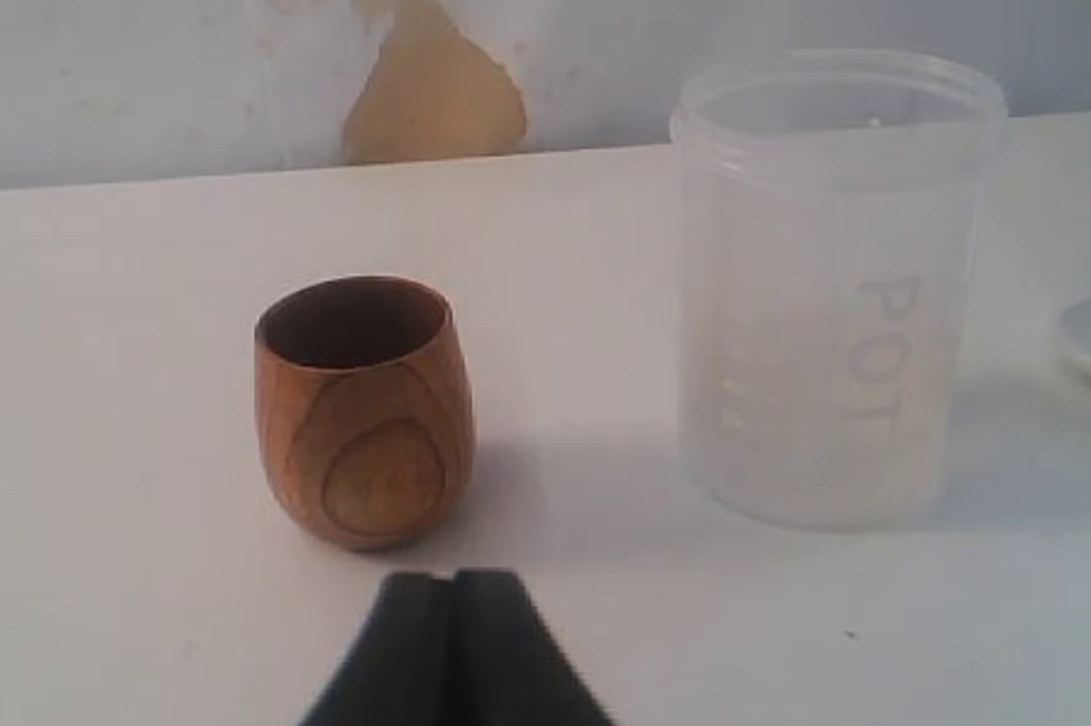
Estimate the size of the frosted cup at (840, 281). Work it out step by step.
Physical size ≈ 16.1 cm
Opposite edges: (840, 52), (840, 529)
Size in pixels = 529 − 52 = 477 px
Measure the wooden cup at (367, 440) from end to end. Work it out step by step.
Physical size ≈ 9.1 cm
Opposite edges: (351, 280), (378, 548)
Size in pixels = √((378 − 351)² + (548 − 280)²) = 269 px
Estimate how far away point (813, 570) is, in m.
0.387
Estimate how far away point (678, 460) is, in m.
0.444
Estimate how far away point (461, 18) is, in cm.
69.9
